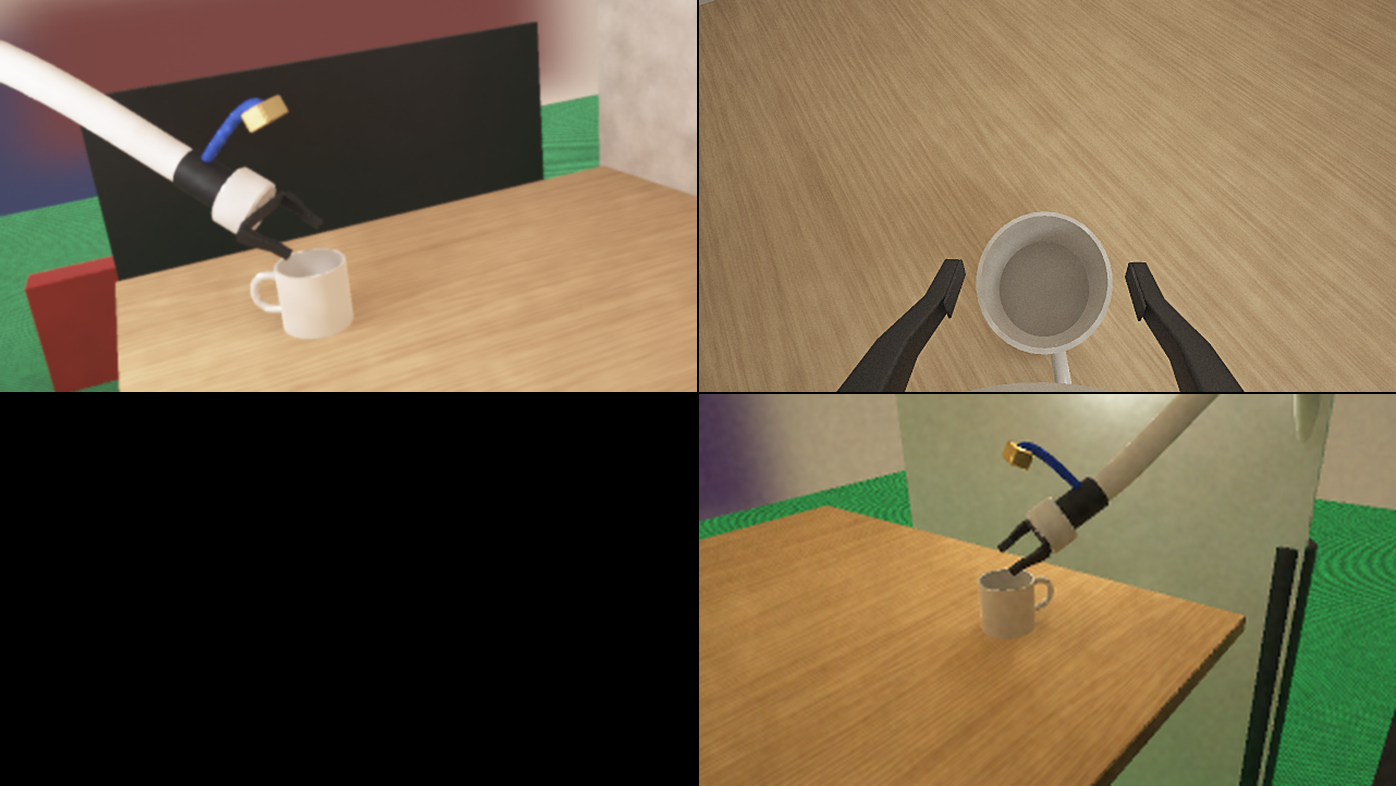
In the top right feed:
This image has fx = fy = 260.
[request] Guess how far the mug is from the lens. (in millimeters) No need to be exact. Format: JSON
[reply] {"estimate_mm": 231}
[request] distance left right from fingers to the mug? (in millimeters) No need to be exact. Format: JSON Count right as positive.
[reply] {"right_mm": -2}
